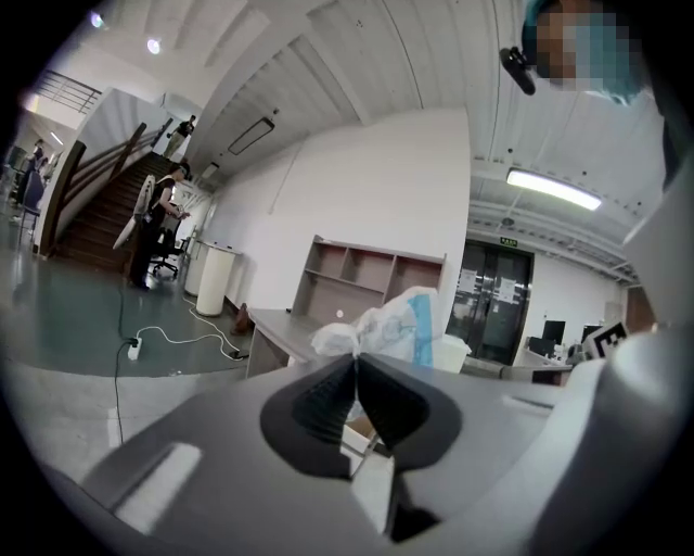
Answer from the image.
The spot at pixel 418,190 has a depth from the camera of 0.987 metres.
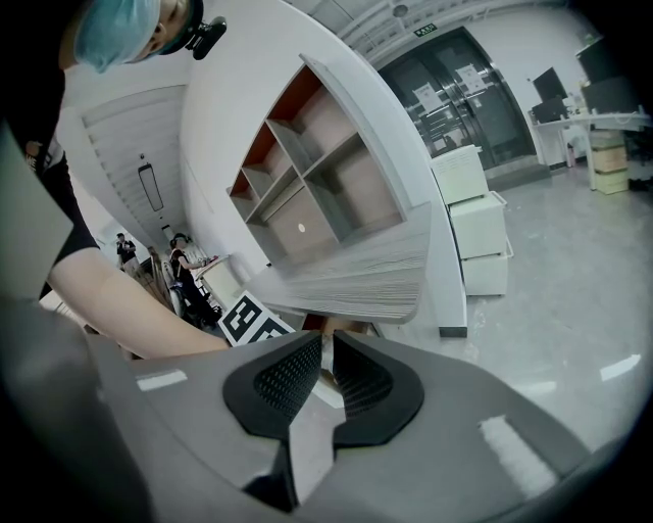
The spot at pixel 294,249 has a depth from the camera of 0.977 metres.
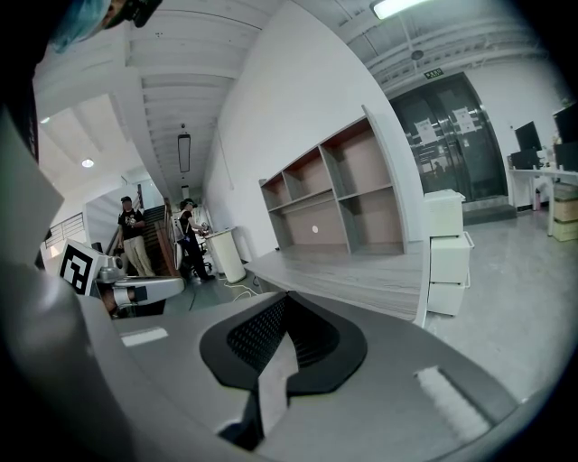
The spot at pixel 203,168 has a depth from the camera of 3.020 metres.
